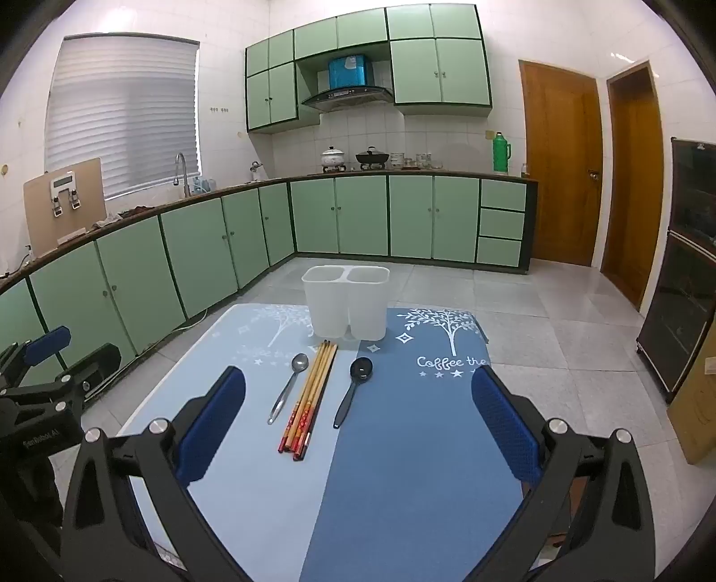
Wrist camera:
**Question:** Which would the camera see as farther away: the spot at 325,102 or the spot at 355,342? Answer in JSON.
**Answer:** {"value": "spot at 325,102"}

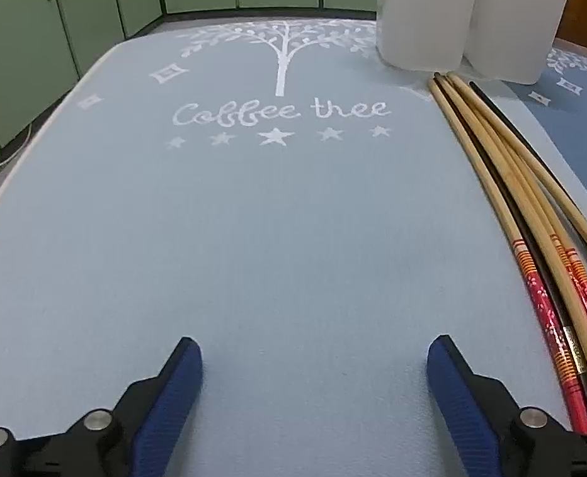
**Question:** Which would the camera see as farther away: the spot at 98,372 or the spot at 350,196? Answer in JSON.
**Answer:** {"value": "spot at 350,196"}

